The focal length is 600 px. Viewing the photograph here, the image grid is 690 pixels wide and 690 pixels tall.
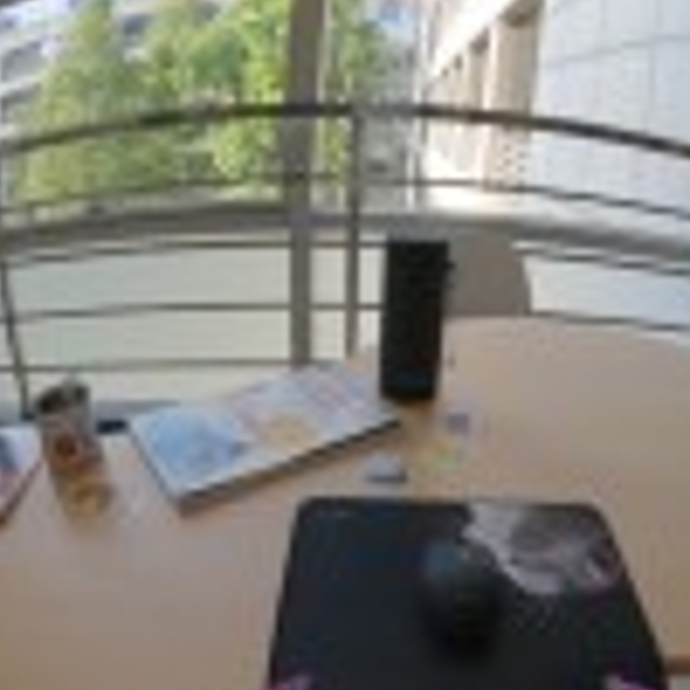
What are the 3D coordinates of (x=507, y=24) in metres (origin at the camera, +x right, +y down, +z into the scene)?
(0.513, -1.200, 1.919)

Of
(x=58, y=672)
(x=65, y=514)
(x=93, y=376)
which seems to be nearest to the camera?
(x=58, y=672)

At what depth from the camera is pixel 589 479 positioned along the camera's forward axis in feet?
1.976

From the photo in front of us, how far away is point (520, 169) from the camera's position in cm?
180.3

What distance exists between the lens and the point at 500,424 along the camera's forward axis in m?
0.715

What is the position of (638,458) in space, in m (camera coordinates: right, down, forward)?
(0.342, 0.125, 0.639)

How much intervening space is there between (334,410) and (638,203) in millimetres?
1519

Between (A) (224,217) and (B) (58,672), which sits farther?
(A) (224,217)

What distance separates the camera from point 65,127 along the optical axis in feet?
5.822

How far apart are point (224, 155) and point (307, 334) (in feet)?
2.171

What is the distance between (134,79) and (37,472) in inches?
62.01

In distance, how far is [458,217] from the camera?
6.282ft

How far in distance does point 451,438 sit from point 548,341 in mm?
386

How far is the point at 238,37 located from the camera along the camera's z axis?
5.631 ft

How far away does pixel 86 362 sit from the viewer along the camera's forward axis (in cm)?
211.5

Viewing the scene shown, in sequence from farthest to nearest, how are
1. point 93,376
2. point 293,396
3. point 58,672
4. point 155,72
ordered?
point 93,376
point 155,72
point 293,396
point 58,672

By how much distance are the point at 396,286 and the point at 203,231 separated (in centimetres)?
137.0

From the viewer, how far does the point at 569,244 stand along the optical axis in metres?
1.936

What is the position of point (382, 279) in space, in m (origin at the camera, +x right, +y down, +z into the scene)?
(0.044, -0.082, 0.742)

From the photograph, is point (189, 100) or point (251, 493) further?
point (189, 100)

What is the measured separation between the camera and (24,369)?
2.120 metres

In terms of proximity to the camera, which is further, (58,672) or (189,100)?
(189,100)

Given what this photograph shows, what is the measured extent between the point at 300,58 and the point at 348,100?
214 millimetres
